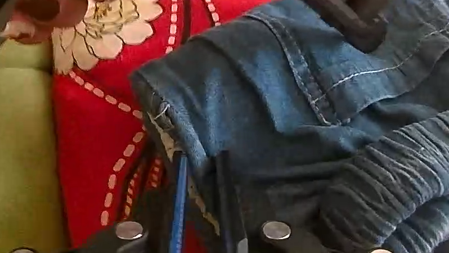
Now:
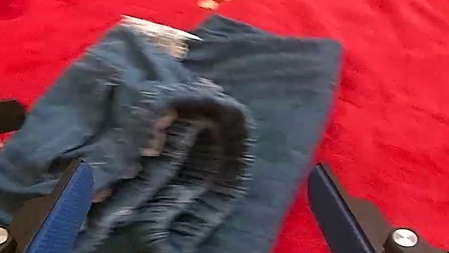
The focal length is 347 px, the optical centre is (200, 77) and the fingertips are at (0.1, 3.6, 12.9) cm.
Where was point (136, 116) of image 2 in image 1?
out of view
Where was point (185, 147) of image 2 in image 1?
out of view
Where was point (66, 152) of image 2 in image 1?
[384, 101]
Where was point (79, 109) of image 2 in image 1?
[391, 44]
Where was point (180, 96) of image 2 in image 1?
out of view
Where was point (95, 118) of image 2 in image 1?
[412, 67]
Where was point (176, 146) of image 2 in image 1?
out of view
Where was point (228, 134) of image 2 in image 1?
out of view
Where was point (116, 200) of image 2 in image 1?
out of view
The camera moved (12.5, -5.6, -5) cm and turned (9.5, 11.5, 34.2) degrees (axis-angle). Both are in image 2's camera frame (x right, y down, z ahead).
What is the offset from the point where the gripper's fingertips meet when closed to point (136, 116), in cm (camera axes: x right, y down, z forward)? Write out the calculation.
Match in image 1: out of view, so can't triangulate
Depth ~ 16.6 cm
Right of the camera = (x - centre x) * depth / focal length = (136 - 200) * 16.6 / 347 = -3.1 cm
Down from the camera = (y - centre y) * depth / focal length = (116 - 77) * 16.6 / 347 = 1.9 cm
From the fingertips = (right, down, depth) - fingertips = (-3.1, 1.9, 16.6) - (0.1, 3.6, 12.9) = (-3.2, -1.7, 3.7) cm
Between the fingers? no
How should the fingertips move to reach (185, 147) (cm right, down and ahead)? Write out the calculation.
Match in image 1: out of view, so can't triangulate
Depth ~ 16.6 cm
Right of the camera = (x - centre x) * depth / focal length = (185 - 200) * 16.6 / 347 = -0.7 cm
Down from the camera = (y - centre y) * depth / focal length = (147 - 77) * 16.6 / 347 = 3.3 cm
From the fingertips = (right, down, depth) - fingertips = (-0.7, 3.3, 16.6) - (0.1, 3.6, 12.9) = (-0.8, -0.3, 3.7) cm
Between the fingers? no
